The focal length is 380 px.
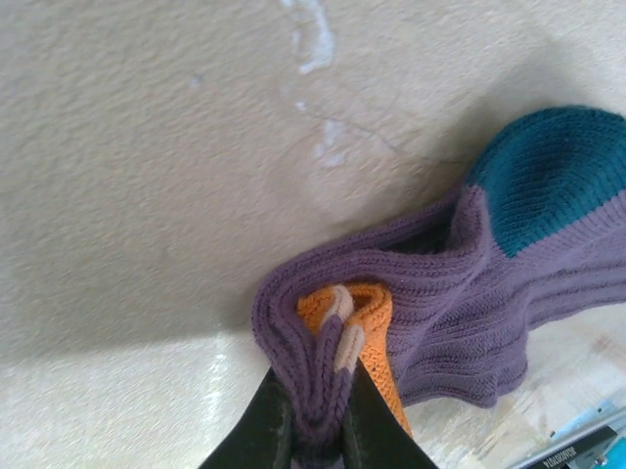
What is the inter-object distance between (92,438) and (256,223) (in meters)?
0.07

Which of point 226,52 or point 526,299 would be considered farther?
point 526,299

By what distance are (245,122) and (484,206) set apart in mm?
59

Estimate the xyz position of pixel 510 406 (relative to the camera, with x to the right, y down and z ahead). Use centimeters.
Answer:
(11.8, 10.3, 22.2)

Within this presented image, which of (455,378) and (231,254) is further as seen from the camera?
(455,378)

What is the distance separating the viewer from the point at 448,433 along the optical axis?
0.657 feet

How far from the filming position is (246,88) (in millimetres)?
70

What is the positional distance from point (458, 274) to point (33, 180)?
88 mm

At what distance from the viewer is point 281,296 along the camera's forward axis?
0.287 feet

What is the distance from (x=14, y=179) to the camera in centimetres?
6.1

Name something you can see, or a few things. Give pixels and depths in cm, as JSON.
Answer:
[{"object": "purple socks", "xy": [440, 283], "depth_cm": 9.2}]

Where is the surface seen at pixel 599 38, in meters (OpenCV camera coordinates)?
(0.079, -0.053, 0.103)

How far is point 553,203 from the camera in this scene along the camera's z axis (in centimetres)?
9.8

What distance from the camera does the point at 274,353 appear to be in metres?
0.07

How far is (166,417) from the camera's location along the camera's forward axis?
103 millimetres

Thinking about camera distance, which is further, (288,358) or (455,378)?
(455,378)

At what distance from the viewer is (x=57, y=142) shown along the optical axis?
0.200 feet

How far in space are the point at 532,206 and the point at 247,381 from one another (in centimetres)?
9.2
